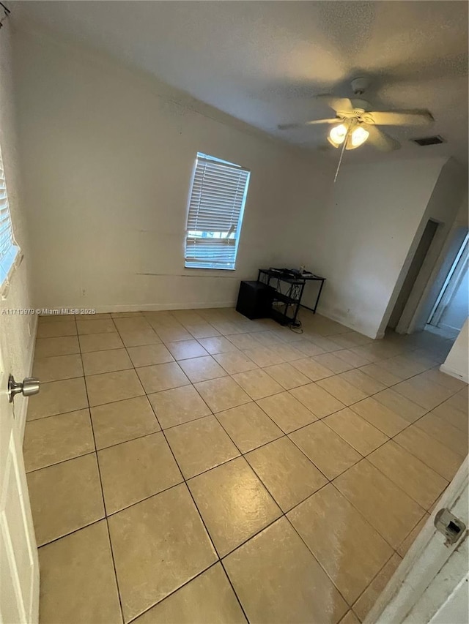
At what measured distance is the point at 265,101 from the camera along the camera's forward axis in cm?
261

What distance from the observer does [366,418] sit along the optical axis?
2254mm

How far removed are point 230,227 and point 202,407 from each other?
2.74 m

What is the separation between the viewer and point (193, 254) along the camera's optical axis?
371 centimetres

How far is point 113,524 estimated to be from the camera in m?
1.22

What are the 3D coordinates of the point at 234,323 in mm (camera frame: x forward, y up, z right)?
(3752, -170, -5)

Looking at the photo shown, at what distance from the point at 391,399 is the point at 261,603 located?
2.13 metres

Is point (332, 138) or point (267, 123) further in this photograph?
point (267, 123)

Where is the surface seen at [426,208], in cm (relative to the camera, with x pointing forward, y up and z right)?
(349, 141, 260)

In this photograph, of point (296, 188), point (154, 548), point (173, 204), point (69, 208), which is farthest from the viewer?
point (296, 188)

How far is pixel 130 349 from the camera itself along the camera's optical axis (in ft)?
8.65

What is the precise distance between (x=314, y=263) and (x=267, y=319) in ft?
5.39

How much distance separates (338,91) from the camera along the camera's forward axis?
2225 mm

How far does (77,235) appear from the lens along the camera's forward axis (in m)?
2.87

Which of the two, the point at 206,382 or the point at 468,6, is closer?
the point at 468,6

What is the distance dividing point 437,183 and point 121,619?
192 inches

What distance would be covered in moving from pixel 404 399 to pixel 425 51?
2788mm

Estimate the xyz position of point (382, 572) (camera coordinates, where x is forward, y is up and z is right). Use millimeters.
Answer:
(1224, -1236, 700)

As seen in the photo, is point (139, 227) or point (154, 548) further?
point (139, 227)

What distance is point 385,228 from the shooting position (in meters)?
3.89

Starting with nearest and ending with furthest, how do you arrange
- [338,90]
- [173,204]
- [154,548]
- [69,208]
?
[154,548] < [338,90] < [69,208] < [173,204]

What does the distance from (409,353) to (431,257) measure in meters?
1.73

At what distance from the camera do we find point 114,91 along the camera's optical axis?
102 inches
